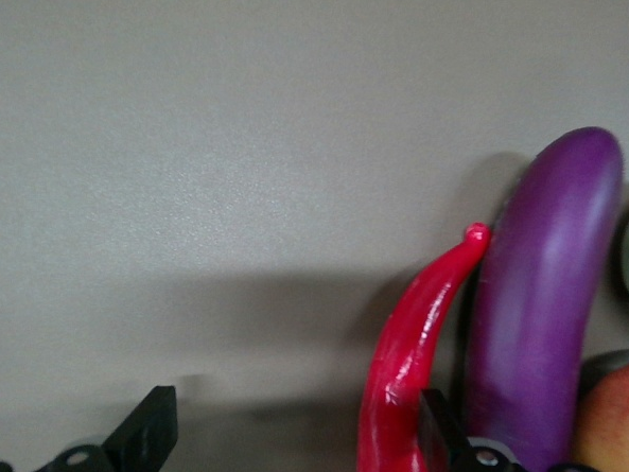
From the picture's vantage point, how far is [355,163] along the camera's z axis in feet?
0.567

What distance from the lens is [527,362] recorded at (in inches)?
5.52

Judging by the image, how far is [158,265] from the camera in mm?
165

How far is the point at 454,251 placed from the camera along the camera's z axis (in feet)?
0.538

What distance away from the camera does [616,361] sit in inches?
6.95

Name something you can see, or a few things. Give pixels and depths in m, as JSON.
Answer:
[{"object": "chili", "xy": [411, 376], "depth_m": 0.147}, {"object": "eggplant", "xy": [539, 301], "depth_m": 0.139}]

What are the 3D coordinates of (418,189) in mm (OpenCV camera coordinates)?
(44, -20, 175)

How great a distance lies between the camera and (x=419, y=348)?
149mm

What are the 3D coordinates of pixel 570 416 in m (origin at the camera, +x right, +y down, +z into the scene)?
(0.091, 0.064, 0.142)

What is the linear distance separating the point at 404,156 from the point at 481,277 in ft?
0.193

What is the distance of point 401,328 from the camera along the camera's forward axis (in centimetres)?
15.2

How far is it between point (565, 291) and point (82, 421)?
7.35 inches

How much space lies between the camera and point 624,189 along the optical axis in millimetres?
181

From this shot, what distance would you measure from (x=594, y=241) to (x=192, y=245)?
0.148 metres

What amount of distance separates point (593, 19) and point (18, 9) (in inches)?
9.55
